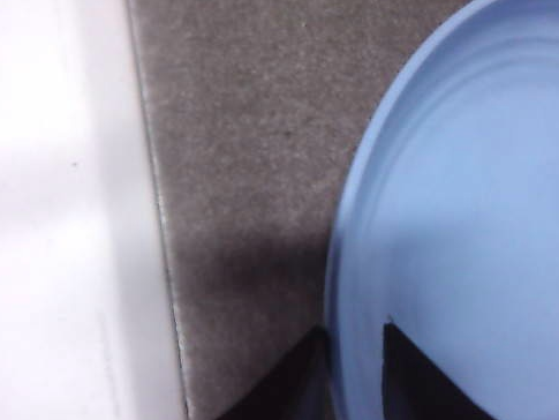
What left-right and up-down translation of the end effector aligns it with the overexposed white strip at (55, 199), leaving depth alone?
7.4 cm left, 3.0 cm up
